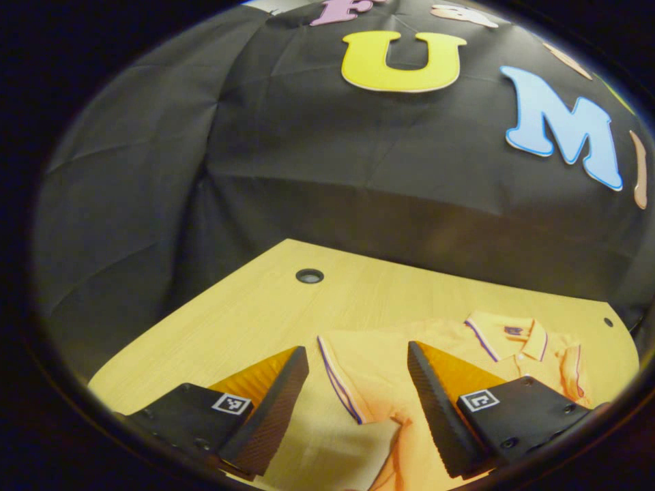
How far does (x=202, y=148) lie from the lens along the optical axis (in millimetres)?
626

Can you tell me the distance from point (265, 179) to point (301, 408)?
58.2 cm

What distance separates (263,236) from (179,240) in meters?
0.345

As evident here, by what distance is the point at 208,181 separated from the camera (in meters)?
0.663

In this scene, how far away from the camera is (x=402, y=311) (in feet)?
1.066

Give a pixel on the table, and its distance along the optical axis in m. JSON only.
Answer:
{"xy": [248, 321], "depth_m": 0.287}

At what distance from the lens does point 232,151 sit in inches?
23.32

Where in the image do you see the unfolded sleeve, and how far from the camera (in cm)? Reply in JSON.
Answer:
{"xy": [346, 382], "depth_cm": 19.8}

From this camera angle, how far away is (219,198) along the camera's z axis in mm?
662

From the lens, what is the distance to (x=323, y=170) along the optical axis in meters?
0.493

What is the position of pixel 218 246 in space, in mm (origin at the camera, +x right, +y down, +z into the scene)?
(-404, 2, 739)

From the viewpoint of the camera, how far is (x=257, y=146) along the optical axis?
55.1 cm

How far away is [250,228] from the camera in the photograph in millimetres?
647

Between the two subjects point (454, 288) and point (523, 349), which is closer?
point (523, 349)

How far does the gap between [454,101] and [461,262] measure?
1.417 feet

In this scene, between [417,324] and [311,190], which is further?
[311,190]

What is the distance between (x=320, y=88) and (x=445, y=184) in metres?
0.430

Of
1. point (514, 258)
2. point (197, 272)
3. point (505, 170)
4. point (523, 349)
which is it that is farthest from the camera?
point (197, 272)

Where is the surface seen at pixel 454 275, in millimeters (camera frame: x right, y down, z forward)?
(298, 81, 448)
